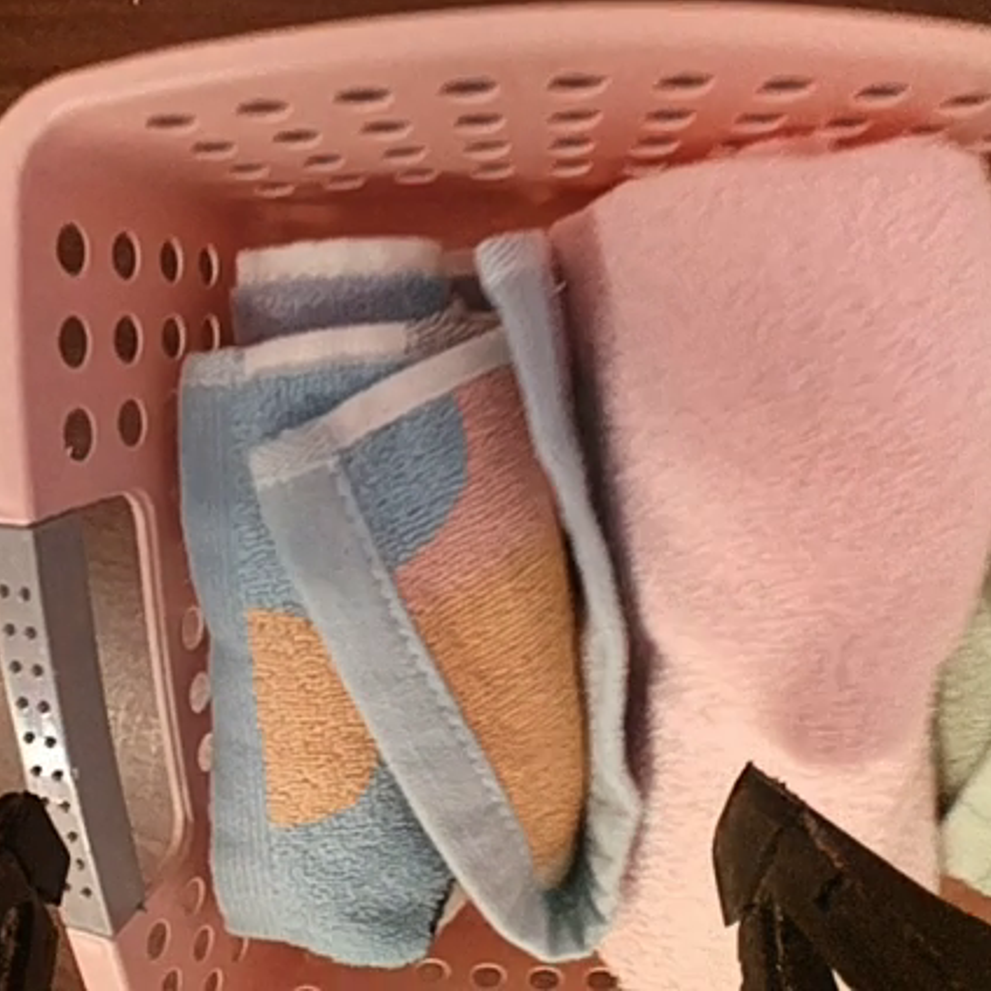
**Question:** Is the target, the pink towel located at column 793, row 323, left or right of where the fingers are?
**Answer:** Right.

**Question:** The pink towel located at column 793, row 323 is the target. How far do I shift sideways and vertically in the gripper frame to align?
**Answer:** Right 5.6 centimetres, up 6.0 centimetres.

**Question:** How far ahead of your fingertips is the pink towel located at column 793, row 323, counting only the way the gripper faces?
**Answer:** Roughly 3.5 centimetres.

